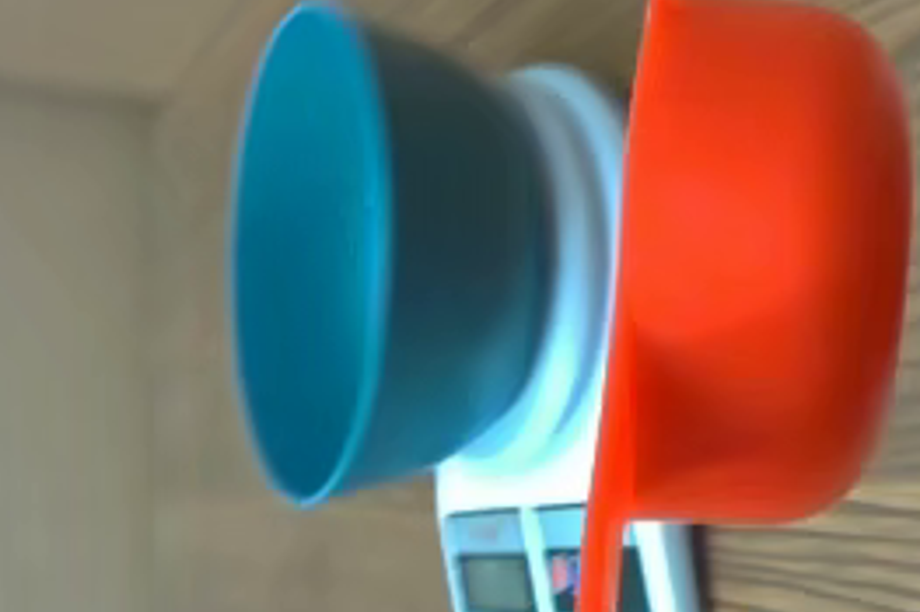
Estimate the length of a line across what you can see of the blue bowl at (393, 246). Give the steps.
Real span: about 13.4 cm
Edge pixels: (390, 36), (390, 477)
Span in the image = 477 - 36 = 441 px
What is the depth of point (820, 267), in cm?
9.6
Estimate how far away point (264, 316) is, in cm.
44.9
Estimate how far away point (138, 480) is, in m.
1.069
